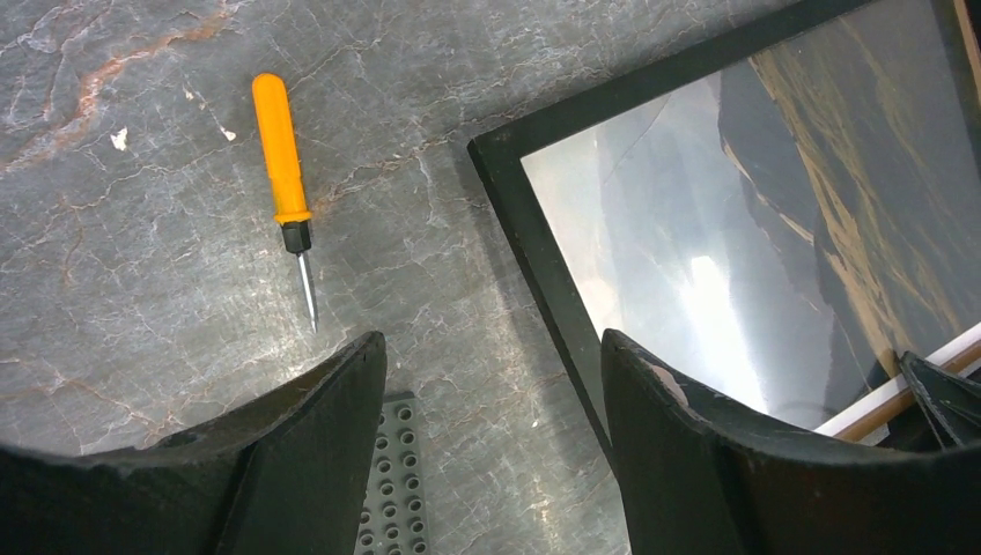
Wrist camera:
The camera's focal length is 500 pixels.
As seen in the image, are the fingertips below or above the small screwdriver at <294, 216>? below
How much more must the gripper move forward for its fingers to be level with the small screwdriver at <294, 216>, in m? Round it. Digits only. 0.11
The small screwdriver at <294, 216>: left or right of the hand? left
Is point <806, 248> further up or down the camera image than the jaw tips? up
